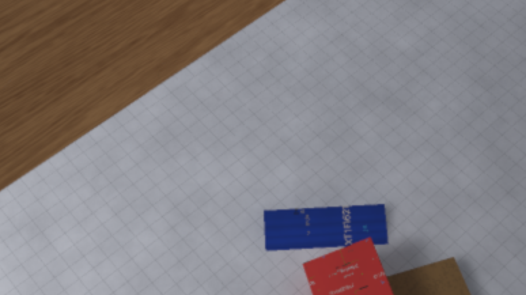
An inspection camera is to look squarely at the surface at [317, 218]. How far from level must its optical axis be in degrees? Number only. 77
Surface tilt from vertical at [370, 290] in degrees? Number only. 75
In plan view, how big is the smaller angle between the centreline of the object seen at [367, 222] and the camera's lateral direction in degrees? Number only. 2
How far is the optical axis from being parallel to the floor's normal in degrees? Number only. 31
